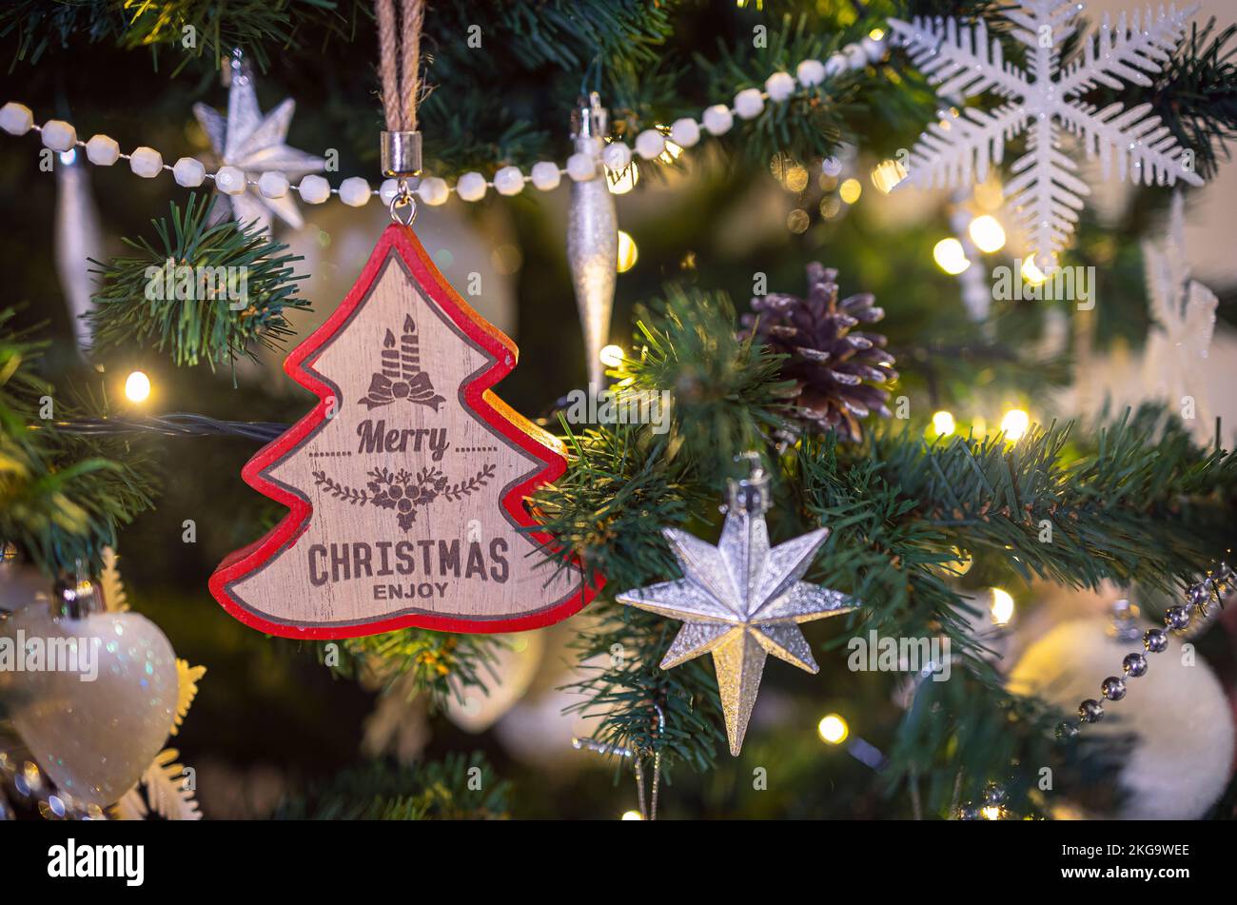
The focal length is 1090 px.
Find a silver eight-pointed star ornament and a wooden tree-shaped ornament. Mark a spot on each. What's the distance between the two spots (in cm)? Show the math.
Silver eight-pointed star ornament: pixel (741, 600), depth ≈ 26.3 cm
Wooden tree-shaped ornament: pixel (403, 476), depth ≈ 27.9 cm
Gap across the image ≈ 9.0 cm
Depth gap = 27.9 − 26.3 = 1.6 cm
Total distance = √(gap across the image² + depth gap²) = √(9.0² + 1.6²) = 9.1 cm
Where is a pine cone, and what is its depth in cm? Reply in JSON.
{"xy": [827, 352], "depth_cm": 29.2}
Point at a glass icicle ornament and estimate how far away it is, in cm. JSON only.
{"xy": [592, 239], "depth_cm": 30.6}
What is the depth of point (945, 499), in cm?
26.7
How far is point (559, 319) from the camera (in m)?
0.40
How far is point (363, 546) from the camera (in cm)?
28.0
